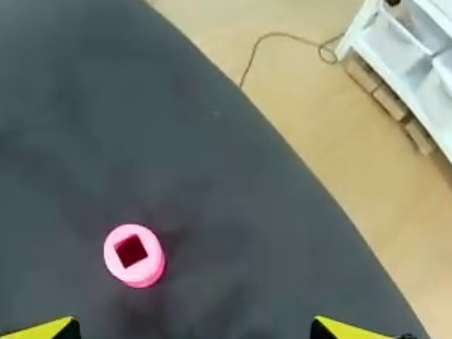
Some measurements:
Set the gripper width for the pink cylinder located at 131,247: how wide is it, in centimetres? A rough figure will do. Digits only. 4
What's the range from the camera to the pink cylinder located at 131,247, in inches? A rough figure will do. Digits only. 8
